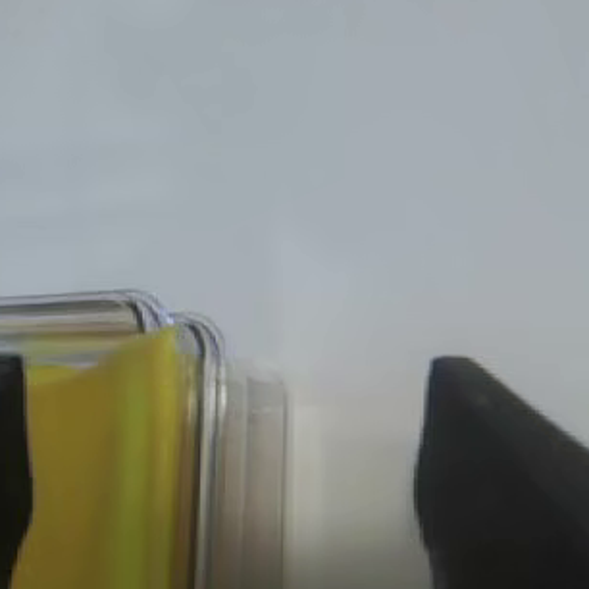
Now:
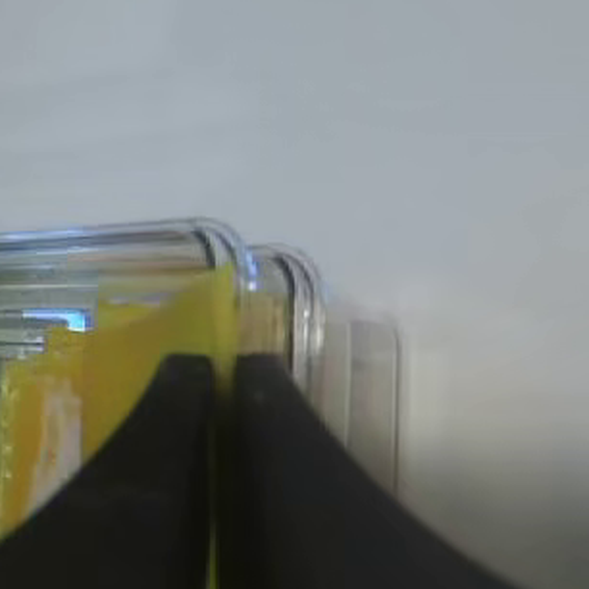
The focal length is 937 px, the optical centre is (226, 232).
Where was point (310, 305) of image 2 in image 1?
[217, 365]
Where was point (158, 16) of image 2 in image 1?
[74, 105]
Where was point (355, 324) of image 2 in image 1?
[250, 382]
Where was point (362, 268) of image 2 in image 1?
[256, 335]
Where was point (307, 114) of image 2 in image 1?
[208, 199]
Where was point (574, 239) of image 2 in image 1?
[430, 313]
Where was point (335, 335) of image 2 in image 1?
[235, 392]
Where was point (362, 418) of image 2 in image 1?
[256, 465]
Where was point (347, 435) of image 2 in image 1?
[243, 481]
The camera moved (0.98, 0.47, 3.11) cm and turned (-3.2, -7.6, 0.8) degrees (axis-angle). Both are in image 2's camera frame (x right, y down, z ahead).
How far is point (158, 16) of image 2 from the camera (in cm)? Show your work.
Match in image 1: (74, 105)
Lens distortion: small
Without the rotation = (74, 105) rotated by (3.2, 7.6, -0.8) degrees = (197, 54)
Disparity in x = 197 - 158 = 39 px
Pixels from centre = 197 - 226 = -29 px
Depth = (focal length · move right - pixels from centre · move ahead) / disparity = (937 · 0.98 - (-29) · 3.11) / 39 = (918.26 - (-90.19)) / 39 = 1008.45 / 39 = 25.9 cm
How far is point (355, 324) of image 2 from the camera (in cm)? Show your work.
Match in image 1: (250, 382)
Lens distortion: small
Without the rotation = (250, 382) rotated by (3.2, 7.6, -0.8) degrees = (377, 329)
Disparity in x = 377 - 355 = 22 px
Pixels from centre = 377 - 226 = 151 px
Depth = (focal length · move right - pixels from centre · move ahead) / disparity = (937 · 0.98 - 151 · 3.11) / 22 = (918.26 - 469.61) / 22 = 448.65 / 22 = 20.4 cm
